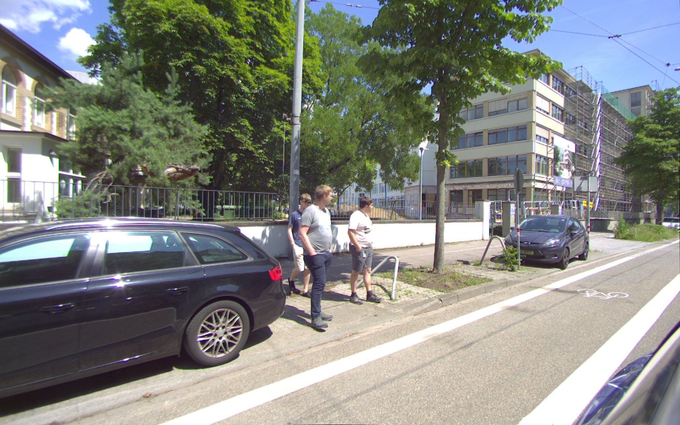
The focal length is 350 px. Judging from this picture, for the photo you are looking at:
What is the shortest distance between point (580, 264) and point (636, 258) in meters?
3.02

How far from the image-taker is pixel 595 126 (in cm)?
5488

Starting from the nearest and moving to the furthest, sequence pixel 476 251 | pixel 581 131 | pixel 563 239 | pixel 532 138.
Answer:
pixel 563 239, pixel 476 251, pixel 532 138, pixel 581 131

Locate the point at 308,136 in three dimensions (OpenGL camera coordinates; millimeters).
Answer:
(-1325, 3400, -17395)

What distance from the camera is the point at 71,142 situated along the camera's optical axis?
9937mm

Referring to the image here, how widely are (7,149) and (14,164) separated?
26.8 inches

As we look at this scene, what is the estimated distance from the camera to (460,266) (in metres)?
9.04

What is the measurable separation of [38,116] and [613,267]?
79.4ft

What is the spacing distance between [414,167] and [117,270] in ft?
61.7

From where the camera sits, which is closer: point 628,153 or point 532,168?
point 628,153

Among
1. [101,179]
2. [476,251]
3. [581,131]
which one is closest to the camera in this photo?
[101,179]

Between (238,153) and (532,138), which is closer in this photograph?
(238,153)

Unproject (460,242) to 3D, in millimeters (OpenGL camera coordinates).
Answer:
(5390, -1393, -15129)

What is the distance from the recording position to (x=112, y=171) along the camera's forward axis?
35.0 feet

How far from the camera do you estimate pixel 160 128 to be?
1236cm

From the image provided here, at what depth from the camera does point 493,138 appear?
4982 cm

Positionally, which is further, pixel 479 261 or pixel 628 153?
pixel 628 153

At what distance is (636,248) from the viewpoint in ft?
51.3

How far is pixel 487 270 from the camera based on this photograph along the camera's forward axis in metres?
8.91

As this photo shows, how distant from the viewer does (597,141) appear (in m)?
53.7

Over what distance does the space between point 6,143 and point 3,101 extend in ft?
8.92

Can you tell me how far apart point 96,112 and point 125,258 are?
8480 millimetres

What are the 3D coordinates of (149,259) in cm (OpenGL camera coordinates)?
(-240, -64, -455)
